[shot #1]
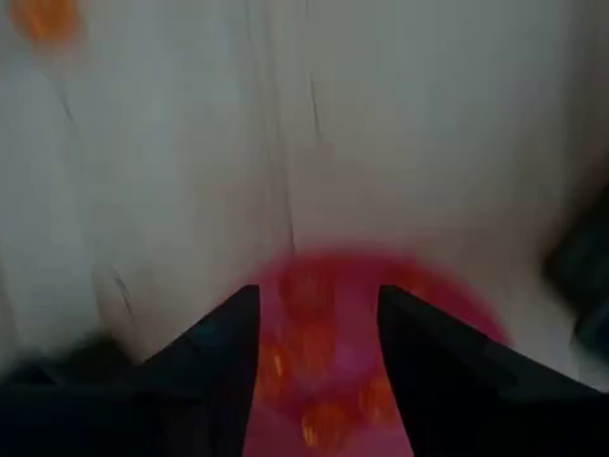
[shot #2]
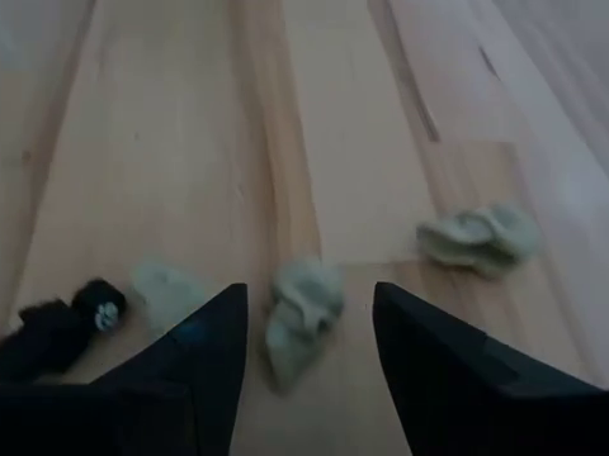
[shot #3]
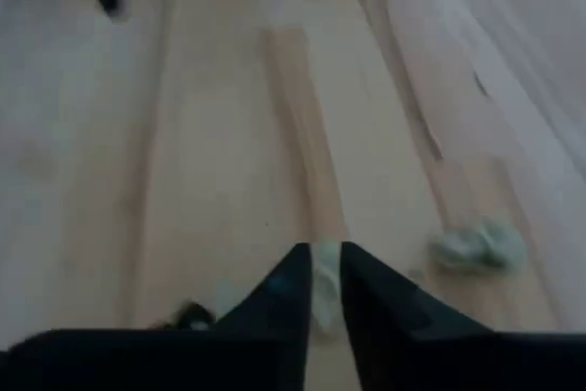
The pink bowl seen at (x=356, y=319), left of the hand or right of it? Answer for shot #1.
Confirmed: right.

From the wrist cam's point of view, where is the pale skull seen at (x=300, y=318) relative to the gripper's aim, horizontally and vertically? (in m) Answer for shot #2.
0.002 m to the left and 0.002 m down to line up with the pale skull seen at (x=300, y=318).

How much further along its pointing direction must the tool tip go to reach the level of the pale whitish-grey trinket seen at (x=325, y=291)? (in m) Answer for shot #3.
Approximately 0.025 m.

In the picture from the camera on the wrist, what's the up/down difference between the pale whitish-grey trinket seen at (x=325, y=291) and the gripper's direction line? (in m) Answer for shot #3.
About 0.030 m down.

